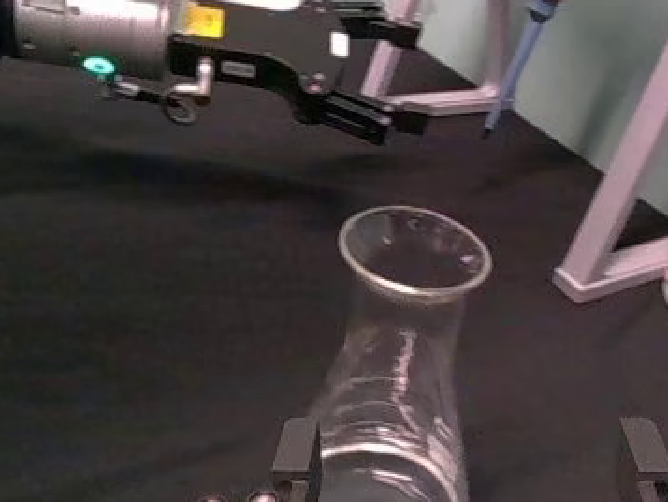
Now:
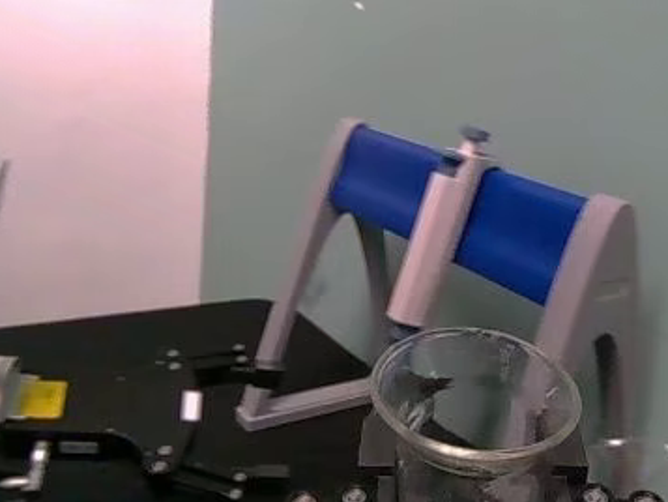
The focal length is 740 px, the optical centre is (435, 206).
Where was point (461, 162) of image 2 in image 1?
out of view
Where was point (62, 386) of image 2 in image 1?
[220, 13]
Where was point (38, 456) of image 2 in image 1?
[204, 69]
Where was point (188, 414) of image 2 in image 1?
[336, 51]
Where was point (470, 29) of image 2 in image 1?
out of view
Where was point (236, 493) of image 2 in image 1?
[386, 120]
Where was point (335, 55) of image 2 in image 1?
out of view
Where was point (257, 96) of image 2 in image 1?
out of view
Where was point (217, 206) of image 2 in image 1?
out of view
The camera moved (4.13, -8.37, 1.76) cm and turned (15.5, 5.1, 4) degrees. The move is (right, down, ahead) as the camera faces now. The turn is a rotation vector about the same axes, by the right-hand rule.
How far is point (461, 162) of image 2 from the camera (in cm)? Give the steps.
Match in image 1: out of view, so can't triangulate
Depth ~ 47.4 cm
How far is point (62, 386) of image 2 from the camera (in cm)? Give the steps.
Match in image 1: (220, 13)
Lens distortion: small
With the camera's turn undone = (220, 13) rotated by (-15.5, -5.1, -4) degrees = (148, 232)
Shift in y = 232 - 386 = -154 px
Pixels from centre = 232 - 206 = 26 px
Depth = (focal length * move down - pixels from centre * move ahead) / shift = (740 * (-8.37) - 26 * 1.76) / (-154) = (-6193.8 - 45.76) / (-154) = -6239.56 / (-154) = 40.5 cm
